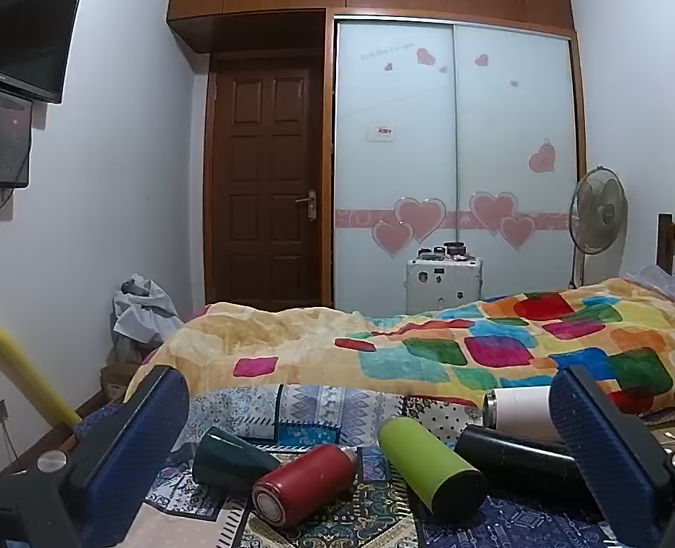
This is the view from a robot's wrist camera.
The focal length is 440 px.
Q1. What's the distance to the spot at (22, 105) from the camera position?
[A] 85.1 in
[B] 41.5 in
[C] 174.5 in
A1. [B] 41.5 in

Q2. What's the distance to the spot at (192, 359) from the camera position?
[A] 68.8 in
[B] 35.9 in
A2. [B] 35.9 in

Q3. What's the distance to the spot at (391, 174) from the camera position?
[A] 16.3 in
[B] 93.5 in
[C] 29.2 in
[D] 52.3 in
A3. [B] 93.5 in

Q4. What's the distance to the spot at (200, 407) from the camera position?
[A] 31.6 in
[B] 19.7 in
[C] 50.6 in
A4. [A] 31.6 in

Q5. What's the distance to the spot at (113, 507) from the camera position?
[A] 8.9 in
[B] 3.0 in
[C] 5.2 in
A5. [B] 3.0 in

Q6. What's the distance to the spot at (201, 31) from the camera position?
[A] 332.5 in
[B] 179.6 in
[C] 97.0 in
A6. [C] 97.0 in

